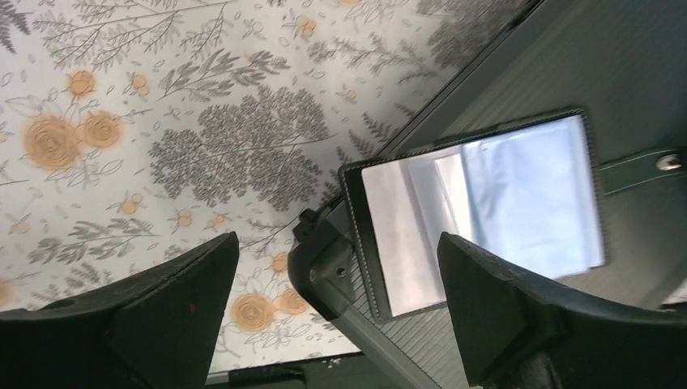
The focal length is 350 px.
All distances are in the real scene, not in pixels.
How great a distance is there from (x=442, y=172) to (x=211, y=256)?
13.7cm

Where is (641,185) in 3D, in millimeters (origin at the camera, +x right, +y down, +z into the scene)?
(191, -8, 222)

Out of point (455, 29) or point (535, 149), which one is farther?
point (455, 29)

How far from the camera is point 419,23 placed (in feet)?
0.972

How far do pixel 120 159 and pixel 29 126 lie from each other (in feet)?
0.240

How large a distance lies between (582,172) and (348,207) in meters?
0.145

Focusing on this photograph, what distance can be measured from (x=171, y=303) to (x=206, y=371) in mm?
40

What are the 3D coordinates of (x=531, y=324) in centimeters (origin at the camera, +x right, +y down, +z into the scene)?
(4.2, 2.8, 7.7)

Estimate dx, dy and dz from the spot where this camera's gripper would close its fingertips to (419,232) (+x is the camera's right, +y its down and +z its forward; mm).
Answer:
(46, 2, 56)

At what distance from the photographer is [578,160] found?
0.210 m

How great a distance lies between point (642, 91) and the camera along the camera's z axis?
0.217m

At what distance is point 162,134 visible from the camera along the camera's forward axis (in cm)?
29.1

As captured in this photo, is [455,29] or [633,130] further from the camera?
[455,29]

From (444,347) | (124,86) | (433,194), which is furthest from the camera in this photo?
(124,86)

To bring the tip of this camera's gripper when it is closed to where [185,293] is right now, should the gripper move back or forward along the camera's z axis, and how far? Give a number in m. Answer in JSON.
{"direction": "back", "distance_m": 0.050}

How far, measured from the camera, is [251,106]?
0.965 ft

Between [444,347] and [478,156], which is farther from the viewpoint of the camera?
[444,347]

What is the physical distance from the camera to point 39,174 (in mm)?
287

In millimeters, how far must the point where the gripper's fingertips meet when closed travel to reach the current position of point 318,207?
165

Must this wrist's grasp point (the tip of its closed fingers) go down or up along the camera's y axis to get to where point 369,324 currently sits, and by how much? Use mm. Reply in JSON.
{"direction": "down", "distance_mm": 62}

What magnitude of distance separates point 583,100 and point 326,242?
184 mm

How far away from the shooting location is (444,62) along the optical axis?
303 millimetres

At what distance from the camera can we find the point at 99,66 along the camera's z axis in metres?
0.279

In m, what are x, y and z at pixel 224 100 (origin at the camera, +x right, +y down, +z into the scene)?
(-0.101, -0.082, 0.291)

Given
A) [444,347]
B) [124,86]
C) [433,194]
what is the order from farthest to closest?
[124,86] → [444,347] → [433,194]

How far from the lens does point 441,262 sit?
147 mm

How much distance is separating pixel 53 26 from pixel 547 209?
0.385 meters
